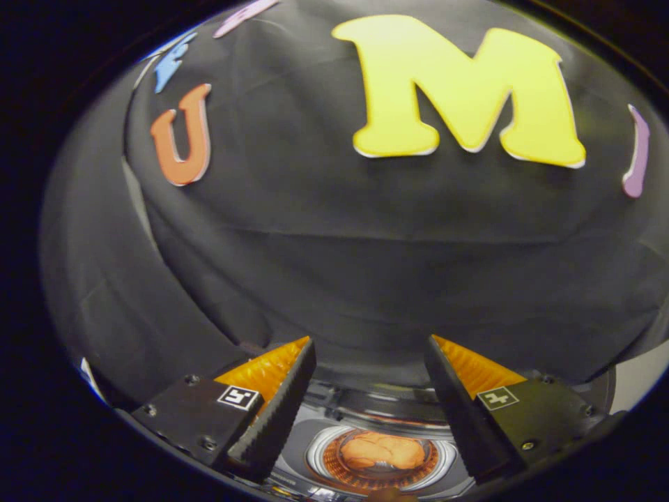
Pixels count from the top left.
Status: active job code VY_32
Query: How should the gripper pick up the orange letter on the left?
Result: Grip one of its arms gently.
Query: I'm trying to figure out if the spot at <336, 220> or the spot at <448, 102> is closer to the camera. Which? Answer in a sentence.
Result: Checking the spot at <336, 220> against the spot at <448, 102>, the one with less depth is the spot at <448, 102>.
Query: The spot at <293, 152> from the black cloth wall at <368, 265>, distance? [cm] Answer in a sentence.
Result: The spot at <293, 152> and the black cloth wall at <368, 265> are 28.2 centimeters apart.
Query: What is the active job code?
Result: The active job code is VY_32.
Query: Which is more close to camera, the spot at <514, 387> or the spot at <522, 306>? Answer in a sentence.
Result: In the comparison between the spot at <514, 387> and the spot at <522, 306>, the closer to the camera is the spot at <514, 387>.
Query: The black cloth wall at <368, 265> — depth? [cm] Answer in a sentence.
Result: The distance between the lens and the black cloth wall at <368, 265> is 43.6 centimeters.
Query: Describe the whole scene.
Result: A wide-angle view shows colourful letter shapes spread out on wrinkled black cloth. Two dark gripper fingers with orange parts and small black-and-white markers reach in from the bottom. Between them is a round, shiny area with an orange ring.
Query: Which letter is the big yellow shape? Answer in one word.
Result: M
